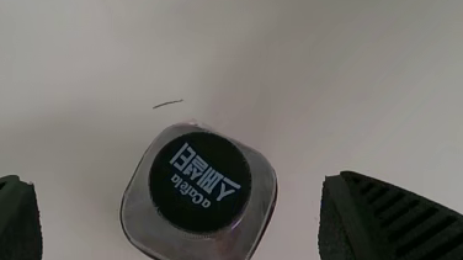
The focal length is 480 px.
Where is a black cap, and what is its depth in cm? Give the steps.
Position in the image: (200, 175)
Edges: (149, 182), (250, 182)
Apparent span = 250 - 149 = 101 px
Real span: about 3.8 cm
Distance from the camera = focal length * real span / apparent span = 480 * 3.8 / 101 = 18.1 cm
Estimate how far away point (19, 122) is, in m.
0.352
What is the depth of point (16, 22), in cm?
37.0
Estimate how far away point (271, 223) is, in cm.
34.1
